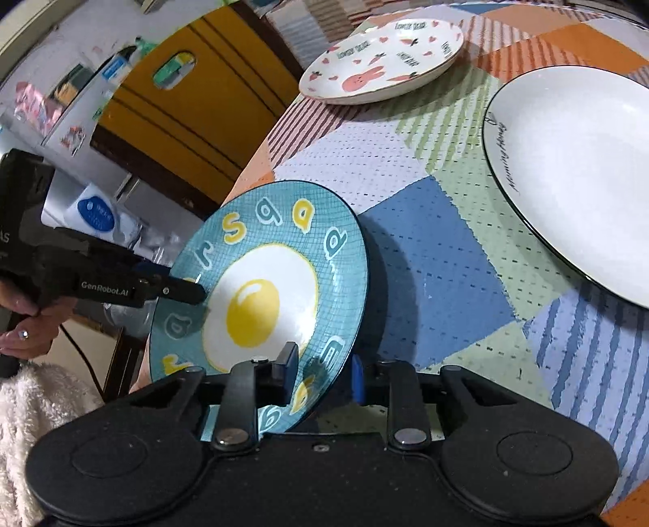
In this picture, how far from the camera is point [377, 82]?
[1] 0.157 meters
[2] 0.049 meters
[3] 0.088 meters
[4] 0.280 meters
[4]
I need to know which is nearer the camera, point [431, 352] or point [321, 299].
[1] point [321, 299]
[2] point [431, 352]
[2]
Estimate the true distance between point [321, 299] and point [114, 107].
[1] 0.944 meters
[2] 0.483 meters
[2]
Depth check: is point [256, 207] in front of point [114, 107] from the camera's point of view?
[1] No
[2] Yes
[2]
